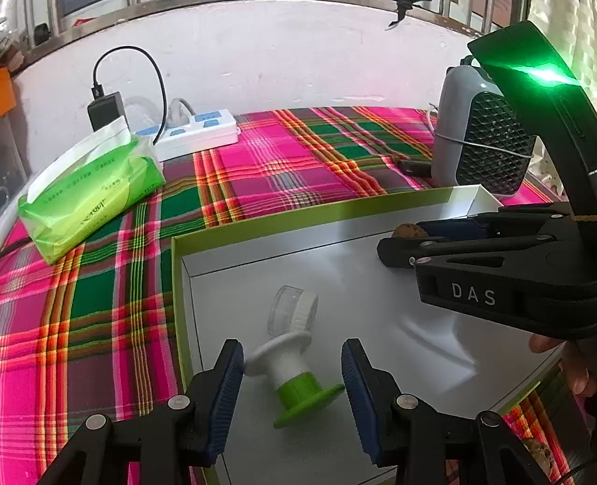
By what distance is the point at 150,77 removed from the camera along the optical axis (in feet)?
1.155

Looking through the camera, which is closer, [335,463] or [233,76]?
[335,463]

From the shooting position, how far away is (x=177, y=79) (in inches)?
14.55

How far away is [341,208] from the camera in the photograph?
0.584 feet

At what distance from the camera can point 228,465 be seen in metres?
0.095

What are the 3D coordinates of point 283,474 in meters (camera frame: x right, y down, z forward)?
(-0.006, 0.099, 0.094)

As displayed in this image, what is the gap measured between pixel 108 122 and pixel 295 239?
268 mm

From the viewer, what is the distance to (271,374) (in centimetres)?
10.5

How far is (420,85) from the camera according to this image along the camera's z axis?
18.93 inches

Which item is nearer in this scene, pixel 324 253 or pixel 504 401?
pixel 504 401

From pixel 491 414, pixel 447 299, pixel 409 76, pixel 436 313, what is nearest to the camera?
pixel 491 414

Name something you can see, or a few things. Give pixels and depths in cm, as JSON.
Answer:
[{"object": "white cap", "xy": [294, 313], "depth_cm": 12.7}]

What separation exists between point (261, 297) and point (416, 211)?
129 millimetres

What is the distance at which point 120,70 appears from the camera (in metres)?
0.323

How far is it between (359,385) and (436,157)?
23.0 cm

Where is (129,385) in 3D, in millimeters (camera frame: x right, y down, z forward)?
(-90, 74, 119)

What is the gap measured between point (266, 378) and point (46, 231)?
21.5 centimetres

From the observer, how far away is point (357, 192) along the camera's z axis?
24.6cm
